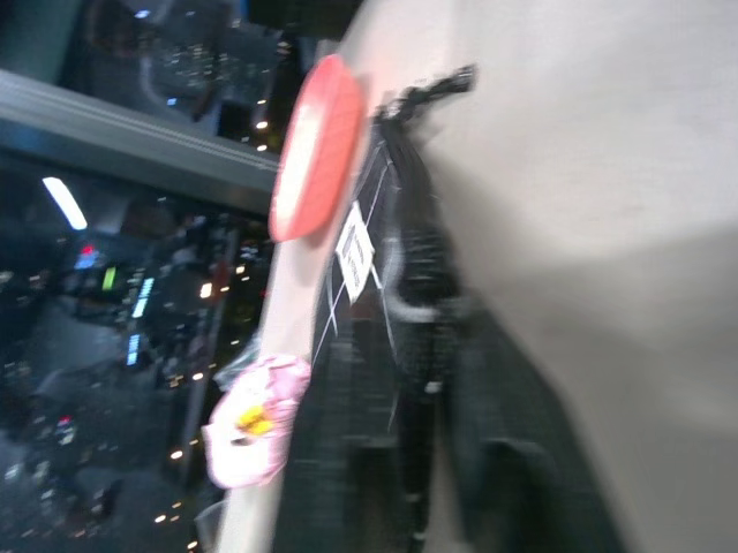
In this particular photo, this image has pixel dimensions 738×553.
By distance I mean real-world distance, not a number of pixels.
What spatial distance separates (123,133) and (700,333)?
84.6 cm

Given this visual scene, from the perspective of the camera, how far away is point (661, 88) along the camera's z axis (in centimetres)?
9.6

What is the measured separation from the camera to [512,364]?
68 millimetres

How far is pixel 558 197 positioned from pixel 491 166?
0.122 ft

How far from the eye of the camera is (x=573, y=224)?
4.33 inches

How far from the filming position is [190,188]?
832 millimetres

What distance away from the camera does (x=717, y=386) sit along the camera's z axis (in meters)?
0.073

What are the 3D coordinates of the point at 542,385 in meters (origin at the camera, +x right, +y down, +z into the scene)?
(0.025, 0.016, 0.067)

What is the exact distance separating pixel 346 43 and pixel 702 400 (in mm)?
436

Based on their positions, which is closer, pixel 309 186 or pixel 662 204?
pixel 662 204

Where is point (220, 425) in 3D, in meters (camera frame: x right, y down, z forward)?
(-0.094, 0.094, 0.291)

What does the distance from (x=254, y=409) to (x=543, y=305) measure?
0.678ft

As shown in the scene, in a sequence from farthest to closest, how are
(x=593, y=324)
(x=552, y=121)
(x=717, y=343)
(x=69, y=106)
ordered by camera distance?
(x=69, y=106) > (x=552, y=121) > (x=593, y=324) > (x=717, y=343)

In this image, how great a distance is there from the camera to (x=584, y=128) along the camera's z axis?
4.51 inches

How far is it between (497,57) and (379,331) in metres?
0.133

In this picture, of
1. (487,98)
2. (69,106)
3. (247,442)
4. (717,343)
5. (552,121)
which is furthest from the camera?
(69,106)

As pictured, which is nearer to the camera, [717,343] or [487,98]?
[717,343]

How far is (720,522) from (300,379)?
22.3cm

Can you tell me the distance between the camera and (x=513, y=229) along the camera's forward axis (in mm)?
131

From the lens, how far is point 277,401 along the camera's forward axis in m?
0.270

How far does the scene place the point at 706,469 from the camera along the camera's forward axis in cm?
7.1

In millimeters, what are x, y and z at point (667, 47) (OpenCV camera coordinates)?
(64, -50, 97)

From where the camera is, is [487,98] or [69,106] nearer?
[487,98]
